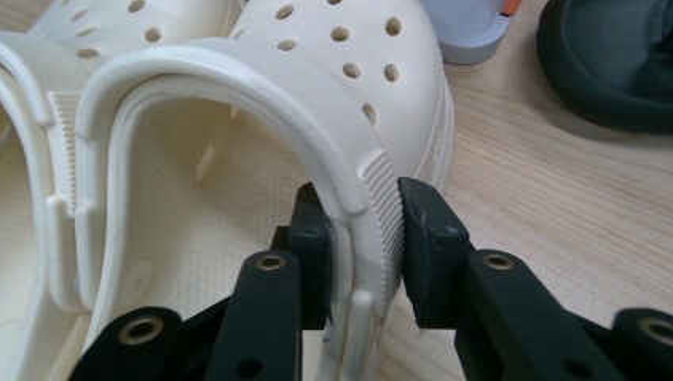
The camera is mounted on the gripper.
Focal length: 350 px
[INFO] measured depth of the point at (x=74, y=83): 0.103 m
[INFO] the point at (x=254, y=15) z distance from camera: 0.126 m
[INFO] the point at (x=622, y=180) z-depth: 0.159 m
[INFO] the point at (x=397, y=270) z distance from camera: 0.083 m
